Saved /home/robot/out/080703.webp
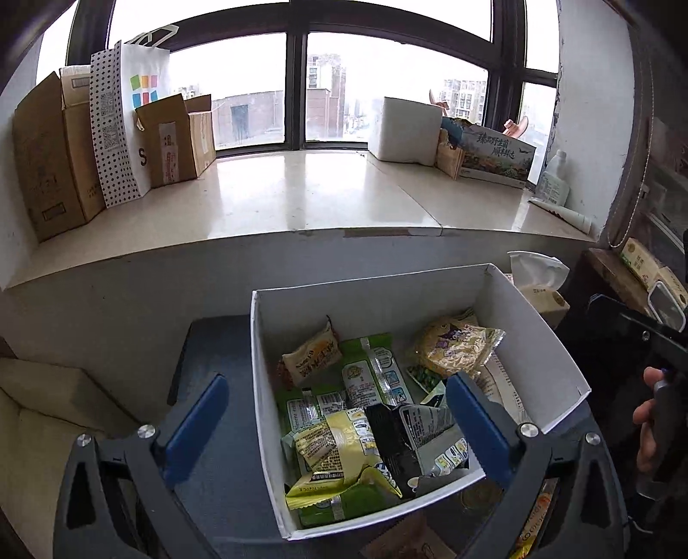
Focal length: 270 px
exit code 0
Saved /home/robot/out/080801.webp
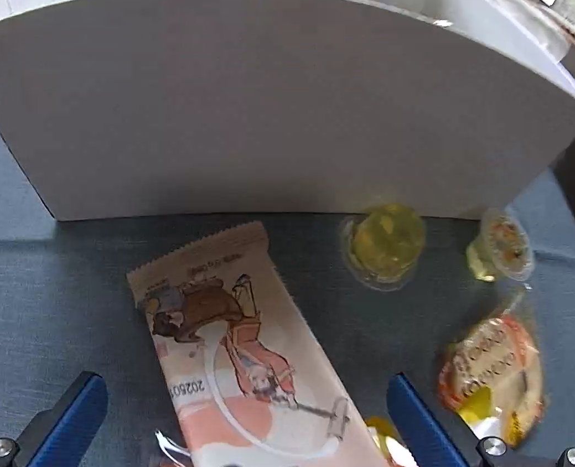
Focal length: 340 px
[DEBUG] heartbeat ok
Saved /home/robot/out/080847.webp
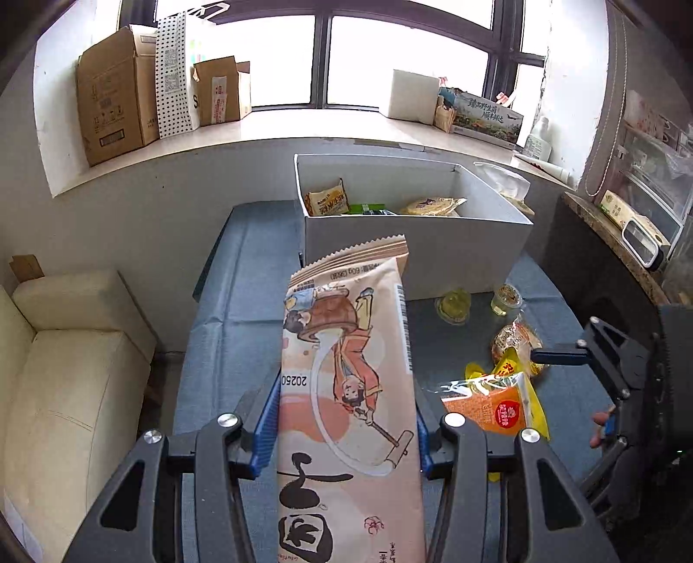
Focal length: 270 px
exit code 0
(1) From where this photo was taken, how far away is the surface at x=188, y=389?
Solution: Roughly 22.4 centimeters
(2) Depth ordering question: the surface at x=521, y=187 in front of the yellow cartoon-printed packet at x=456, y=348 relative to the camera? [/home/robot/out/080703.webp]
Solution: No
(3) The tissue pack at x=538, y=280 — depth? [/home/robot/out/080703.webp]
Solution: Roughly 31.8 centimeters
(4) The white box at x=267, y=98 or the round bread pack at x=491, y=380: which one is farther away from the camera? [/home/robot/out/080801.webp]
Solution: The round bread pack
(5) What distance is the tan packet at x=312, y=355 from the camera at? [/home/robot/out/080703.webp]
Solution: Roughly 26.1 centimeters
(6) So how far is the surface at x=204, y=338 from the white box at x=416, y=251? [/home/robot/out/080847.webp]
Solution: Roughly 24.7 centimeters
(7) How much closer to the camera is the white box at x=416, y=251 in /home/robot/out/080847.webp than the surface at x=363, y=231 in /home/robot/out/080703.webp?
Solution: 5.9 centimeters
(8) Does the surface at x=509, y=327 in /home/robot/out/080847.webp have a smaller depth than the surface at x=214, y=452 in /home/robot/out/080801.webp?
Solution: No
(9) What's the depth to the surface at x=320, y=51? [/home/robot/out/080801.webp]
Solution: Roughly 9.9 centimeters
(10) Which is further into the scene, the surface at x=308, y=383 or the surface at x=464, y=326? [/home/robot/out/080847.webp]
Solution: The surface at x=464, y=326
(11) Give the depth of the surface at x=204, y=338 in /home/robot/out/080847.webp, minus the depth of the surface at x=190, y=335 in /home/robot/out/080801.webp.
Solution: 14.8 centimeters
